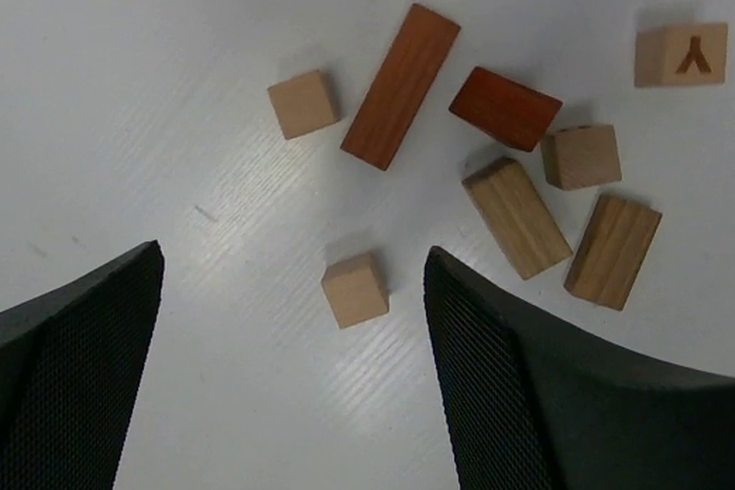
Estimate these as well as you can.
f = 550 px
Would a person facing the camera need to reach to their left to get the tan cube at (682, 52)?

Yes.

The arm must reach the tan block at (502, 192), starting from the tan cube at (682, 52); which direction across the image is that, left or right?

Left.

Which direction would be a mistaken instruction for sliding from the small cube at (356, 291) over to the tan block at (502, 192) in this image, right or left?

Left.

